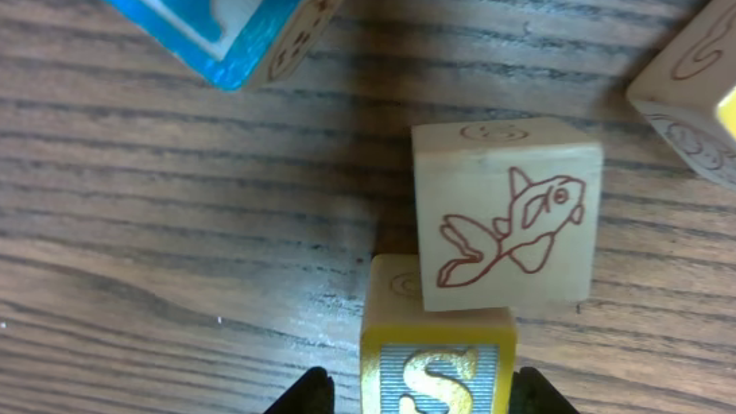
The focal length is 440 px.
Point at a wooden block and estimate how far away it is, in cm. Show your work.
Pixel: (436, 356)
Edges: (360, 345), (513, 355)
Size in pixels = √((513 − 360)² + (355 − 345)²) = 153 px
Real size ≈ 3.0 cm
Distance = focal length × real size ÷ size in pixels = 440 × 3.0 ÷ 153 = 8.6 cm
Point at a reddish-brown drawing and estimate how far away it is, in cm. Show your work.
Pixel: (546, 201)
Edges: (440, 227), (564, 227)
Size in pixels = 564 − 440 = 124 px
Real size ≈ 2.1 cm
Distance = focal length × real size ÷ size in pixels = 440 × 2.1 ÷ 124 = 7.5 cm
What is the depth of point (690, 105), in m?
0.07
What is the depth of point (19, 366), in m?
0.12
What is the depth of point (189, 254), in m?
0.11
